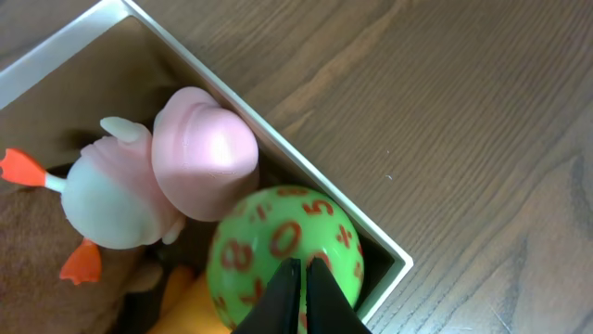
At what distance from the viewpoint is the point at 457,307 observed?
20.6cm

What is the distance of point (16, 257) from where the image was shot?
137 millimetres

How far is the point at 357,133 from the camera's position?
23.6 centimetres

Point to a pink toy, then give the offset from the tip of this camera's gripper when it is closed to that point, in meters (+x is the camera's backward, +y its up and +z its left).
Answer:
(205, 152), offset (-0.037, 0.040, 0.040)

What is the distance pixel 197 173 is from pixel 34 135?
11.6 centimetres

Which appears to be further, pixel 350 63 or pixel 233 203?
pixel 350 63

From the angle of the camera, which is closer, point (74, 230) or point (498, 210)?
point (74, 230)

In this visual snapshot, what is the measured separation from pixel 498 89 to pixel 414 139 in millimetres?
87

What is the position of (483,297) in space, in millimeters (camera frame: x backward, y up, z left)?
(-207, -90, -128)

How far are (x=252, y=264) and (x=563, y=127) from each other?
0.901ft

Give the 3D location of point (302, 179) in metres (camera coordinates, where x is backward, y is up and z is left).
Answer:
(-0.143, -0.006, -0.002)

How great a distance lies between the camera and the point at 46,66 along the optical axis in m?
0.147

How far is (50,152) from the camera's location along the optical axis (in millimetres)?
180

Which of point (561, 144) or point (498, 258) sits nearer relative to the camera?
point (498, 258)

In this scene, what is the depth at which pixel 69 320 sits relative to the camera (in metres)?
0.147

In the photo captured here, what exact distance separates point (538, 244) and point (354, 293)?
18.9 cm

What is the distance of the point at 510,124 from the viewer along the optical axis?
0.785 feet

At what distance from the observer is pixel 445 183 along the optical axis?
0.227m
